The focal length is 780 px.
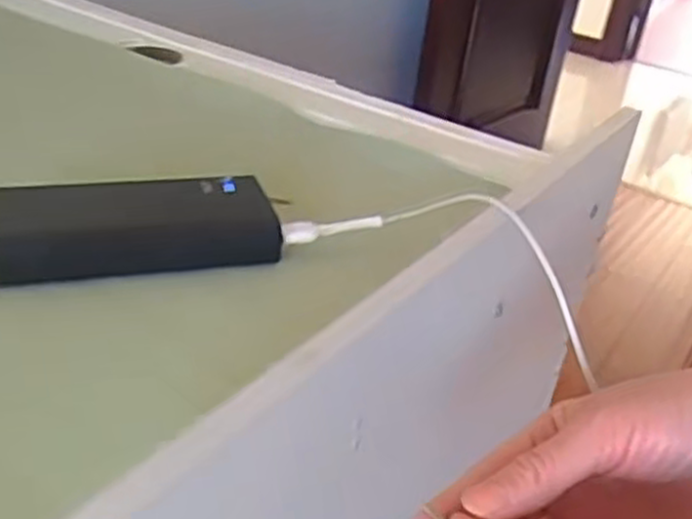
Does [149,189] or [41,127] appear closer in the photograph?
[149,189]

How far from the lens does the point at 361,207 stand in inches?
21.76

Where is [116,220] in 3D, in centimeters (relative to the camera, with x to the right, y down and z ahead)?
(-11.4, -1.9, 39.1)

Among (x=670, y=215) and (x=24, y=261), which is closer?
(x=24, y=261)

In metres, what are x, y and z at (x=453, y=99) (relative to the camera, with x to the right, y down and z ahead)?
(0.277, -0.414, 2.020)

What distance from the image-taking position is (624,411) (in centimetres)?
28.4

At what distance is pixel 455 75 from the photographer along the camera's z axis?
1.959 metres

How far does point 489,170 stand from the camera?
562mm

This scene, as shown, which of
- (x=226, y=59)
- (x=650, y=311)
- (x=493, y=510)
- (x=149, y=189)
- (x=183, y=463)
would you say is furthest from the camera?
(x=650, y=311)

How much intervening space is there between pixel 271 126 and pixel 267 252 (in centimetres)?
21.6

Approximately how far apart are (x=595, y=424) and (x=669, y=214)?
2091 millimetres

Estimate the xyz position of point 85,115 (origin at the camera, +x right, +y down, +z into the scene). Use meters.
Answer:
(-0.202, -0.112, 0.609)

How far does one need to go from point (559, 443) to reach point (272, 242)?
0.188 m

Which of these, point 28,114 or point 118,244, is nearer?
point 118,244

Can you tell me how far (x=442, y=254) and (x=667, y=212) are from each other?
6.756ft

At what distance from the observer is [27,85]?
1.982 feet

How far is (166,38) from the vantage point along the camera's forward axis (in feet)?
2.406

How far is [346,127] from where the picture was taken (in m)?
0.593

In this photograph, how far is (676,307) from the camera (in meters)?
1.857

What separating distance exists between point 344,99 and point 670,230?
5.559ft

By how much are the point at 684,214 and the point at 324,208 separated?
75.64 inches

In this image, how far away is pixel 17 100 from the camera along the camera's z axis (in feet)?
1.960

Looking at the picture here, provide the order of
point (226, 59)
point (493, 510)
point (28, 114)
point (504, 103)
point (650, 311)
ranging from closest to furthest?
point (493, 510), point (28, 114), point (226, 59), point (650, 311), point (504, 103)
